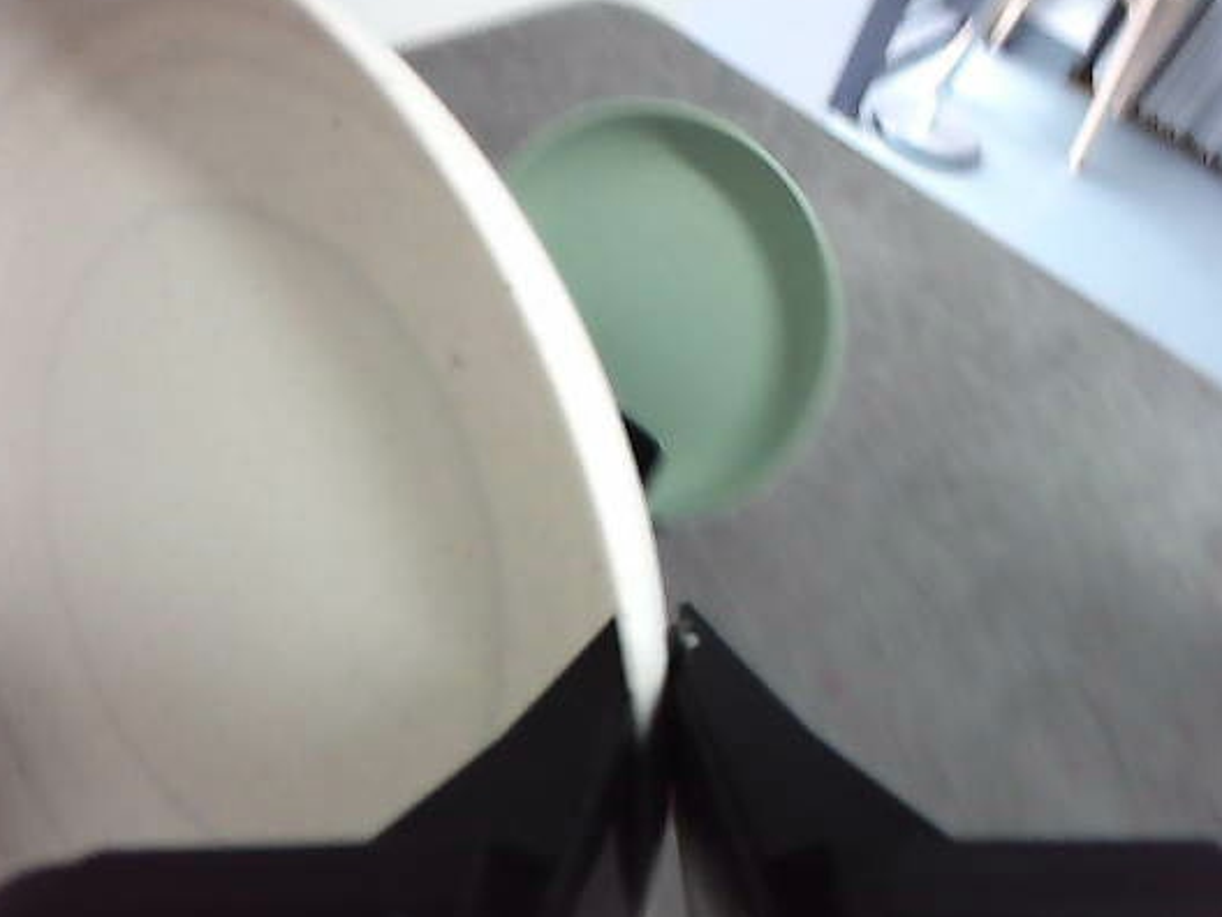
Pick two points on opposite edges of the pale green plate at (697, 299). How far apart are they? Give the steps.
True size ≈ 18.0 cm
Edge pixels: (619, 103), (777, 461)
Apparent size = √((777 - 619)² + (461 - 103)²) = 391 px
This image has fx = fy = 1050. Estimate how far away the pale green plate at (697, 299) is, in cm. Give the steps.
Distance = focal length × true size / apparent size = 1050 × 18.0 / 391 = 48.3 cm
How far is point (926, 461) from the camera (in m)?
0.637
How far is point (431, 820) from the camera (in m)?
0.082
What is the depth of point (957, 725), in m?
0.513
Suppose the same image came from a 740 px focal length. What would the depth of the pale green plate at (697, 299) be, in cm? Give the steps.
Distance = focal length × true size / apparent size = 740 × 18.0 / 391 = 34.1 cm
